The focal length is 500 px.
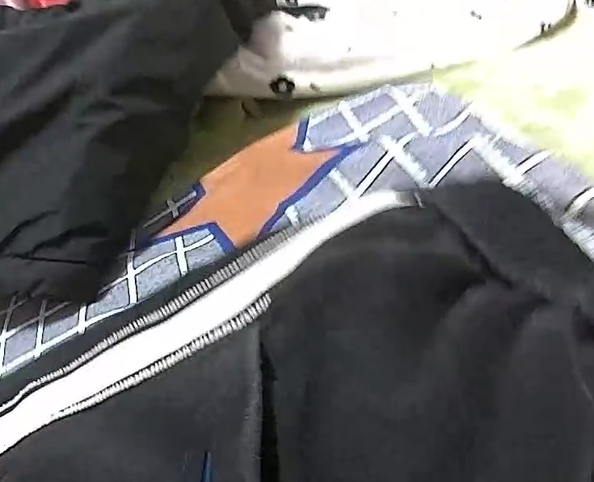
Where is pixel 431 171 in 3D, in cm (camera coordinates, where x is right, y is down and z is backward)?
(8.0, -4.3, -28.9)

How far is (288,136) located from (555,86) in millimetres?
252

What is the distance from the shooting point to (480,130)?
304 millimetres

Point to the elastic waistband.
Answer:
(591, 303)

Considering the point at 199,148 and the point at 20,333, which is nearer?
the point at 20,333

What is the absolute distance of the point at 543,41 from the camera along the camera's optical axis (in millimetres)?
527

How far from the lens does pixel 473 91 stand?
44.1cm

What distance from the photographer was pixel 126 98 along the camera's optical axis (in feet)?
1.168

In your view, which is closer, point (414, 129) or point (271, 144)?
point (414, 129)

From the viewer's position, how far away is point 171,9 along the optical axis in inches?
15.15

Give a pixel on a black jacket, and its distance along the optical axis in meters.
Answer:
(34, 166), 0.341 meters

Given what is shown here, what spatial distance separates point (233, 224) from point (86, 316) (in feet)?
0.410

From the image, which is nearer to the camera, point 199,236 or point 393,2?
point 199,236

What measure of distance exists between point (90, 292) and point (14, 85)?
189 mm

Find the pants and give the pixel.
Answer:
(430, 392)

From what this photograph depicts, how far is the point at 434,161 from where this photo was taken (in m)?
0.295

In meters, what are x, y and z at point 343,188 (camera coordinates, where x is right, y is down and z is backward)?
(0.031, -0.035, -0.327)

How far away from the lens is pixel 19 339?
339mm

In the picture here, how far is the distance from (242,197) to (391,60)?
259 mm

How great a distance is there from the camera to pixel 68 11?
0.376 meters
